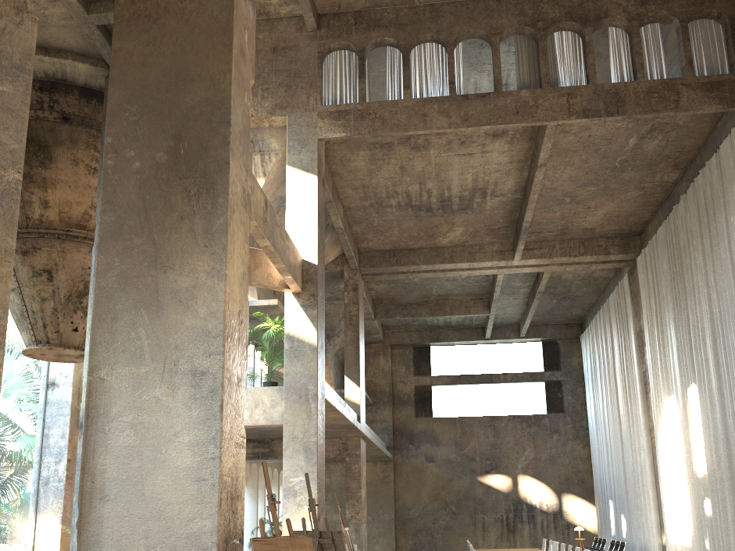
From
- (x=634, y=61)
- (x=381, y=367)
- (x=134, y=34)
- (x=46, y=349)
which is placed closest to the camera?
(x=134, y=34)

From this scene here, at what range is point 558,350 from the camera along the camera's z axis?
28448 millimetres

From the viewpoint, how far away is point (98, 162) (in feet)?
26.5

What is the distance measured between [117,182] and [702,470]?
1368 cm

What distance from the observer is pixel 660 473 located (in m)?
17.5

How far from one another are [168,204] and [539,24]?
10476 millimetres

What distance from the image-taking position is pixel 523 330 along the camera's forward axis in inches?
1080

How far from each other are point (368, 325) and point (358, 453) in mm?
8305

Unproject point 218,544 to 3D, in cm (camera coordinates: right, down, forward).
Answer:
(-108, 193, 475)

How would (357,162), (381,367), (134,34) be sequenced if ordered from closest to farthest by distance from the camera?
(134,34) < (357,162) < (381,367)

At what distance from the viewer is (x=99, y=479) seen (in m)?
5.01

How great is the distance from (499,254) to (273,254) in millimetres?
10703

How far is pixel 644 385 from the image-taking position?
19.5 m

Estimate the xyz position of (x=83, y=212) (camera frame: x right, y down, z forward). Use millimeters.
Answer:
(-3257, -705, 8066)

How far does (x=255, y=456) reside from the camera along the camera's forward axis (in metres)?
19.0

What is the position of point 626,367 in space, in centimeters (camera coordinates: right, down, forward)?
(795, 280, 2076)

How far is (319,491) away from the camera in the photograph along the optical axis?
38.1 feet

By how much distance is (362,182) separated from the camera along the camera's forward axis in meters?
16.6

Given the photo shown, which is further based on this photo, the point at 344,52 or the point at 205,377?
the point at 344,52

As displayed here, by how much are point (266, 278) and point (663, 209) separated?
36.2ft

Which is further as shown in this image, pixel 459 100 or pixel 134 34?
pixel 459 100

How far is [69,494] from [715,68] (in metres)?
14.4

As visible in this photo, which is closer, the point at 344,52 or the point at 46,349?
the point at 46,349
